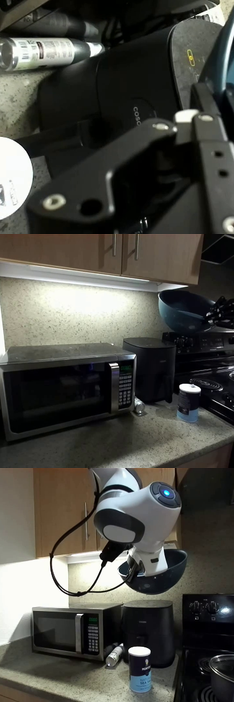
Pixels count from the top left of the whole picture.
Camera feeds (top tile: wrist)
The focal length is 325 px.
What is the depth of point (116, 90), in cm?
45.9
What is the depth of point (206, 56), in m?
0.477
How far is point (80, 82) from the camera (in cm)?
50.8
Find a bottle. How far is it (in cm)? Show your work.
Location: (44, 53)
Edges: (49, 38), (49, 66)
Size in the image = 66 - 38 = 28 px
True size ~ 4.9 cm
Distance = focal length * true size / size in the image = 325 * 4.9 / 28 = 56.9 cm
